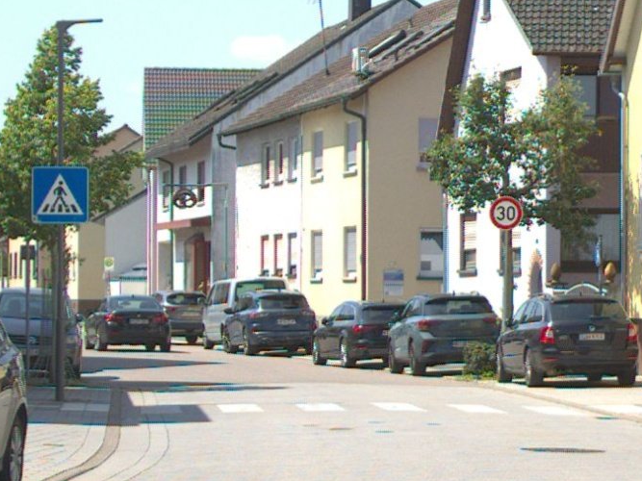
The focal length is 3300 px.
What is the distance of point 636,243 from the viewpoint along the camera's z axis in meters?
67.1

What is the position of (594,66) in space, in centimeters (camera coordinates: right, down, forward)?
(557, -351, 6714)

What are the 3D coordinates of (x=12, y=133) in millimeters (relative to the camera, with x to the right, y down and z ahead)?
(-4816, -1651, 51796)

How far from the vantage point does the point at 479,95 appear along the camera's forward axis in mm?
73584

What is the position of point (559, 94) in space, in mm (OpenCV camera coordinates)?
(4850, -2931, 66889)

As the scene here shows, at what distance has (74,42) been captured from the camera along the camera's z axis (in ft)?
173

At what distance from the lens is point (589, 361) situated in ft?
170

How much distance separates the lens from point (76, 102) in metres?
52.3

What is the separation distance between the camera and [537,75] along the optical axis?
69.3 m

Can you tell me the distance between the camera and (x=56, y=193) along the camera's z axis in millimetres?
43939

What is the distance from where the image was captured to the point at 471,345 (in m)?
61.8

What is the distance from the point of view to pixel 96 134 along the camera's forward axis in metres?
51.4
